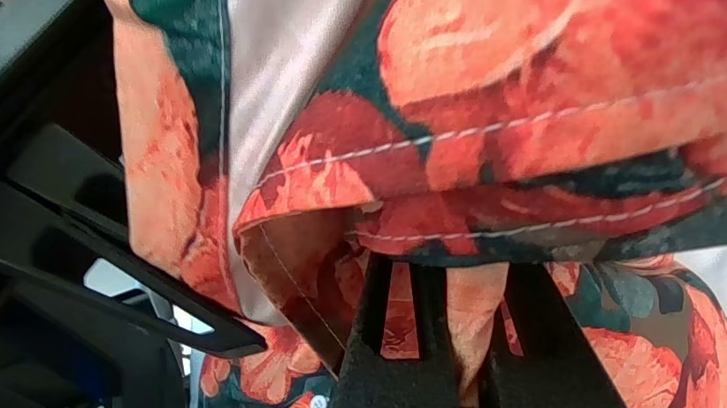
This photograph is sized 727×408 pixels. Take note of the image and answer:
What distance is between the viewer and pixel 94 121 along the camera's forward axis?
172mm

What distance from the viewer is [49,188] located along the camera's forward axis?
15.0cm

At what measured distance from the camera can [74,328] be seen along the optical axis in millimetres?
441

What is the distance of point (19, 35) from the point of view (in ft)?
0.499

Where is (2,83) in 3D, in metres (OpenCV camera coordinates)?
(-0.091, -0.031, 0.148)

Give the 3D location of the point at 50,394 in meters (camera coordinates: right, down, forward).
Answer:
(-0.264, 0.162, 0.494)

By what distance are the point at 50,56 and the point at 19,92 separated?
1.3cm

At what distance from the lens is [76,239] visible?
0.149 meters

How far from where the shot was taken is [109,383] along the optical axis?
1.584 ft

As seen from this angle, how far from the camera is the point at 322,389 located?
390mm

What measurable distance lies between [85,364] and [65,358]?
0.057 ft

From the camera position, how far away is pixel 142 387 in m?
0.490

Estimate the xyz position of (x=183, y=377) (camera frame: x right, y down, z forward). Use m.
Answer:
(-0.169, 0.164, 0.546)

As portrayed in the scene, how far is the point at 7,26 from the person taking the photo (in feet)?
0.502
